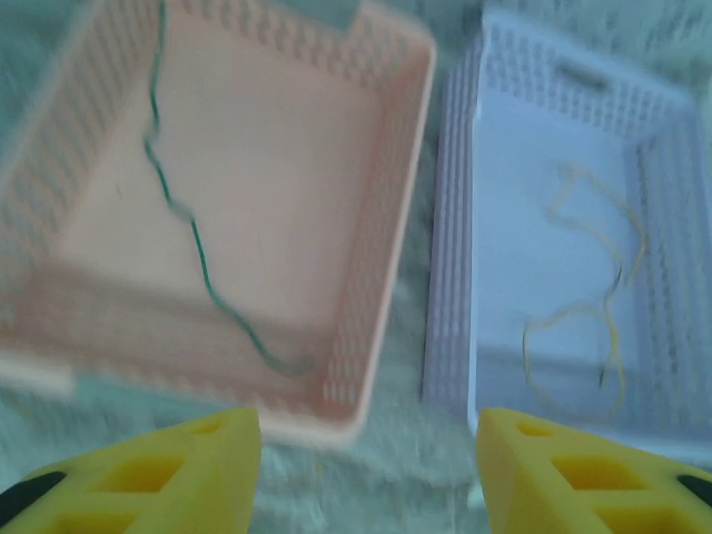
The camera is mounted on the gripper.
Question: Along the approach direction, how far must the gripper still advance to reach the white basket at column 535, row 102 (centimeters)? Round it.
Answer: 41 cm

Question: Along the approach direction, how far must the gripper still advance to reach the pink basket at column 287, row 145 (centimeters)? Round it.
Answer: 29 cm

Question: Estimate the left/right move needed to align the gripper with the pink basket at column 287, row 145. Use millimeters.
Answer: left: 64 mm

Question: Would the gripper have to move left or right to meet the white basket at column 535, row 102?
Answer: right

